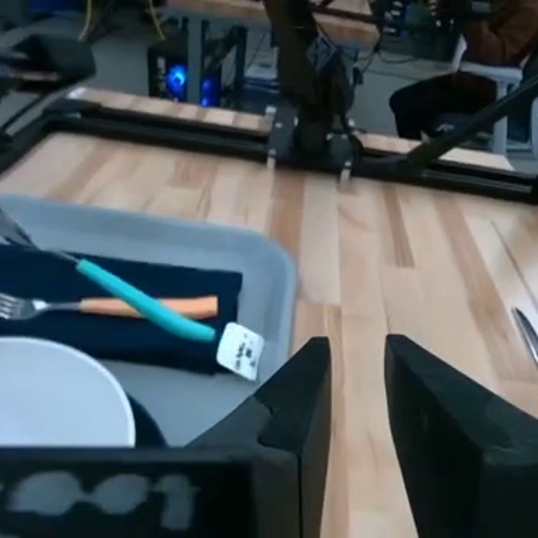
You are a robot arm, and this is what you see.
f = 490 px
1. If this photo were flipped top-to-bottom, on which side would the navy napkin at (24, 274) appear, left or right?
left
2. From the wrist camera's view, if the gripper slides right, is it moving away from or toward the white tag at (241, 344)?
away from
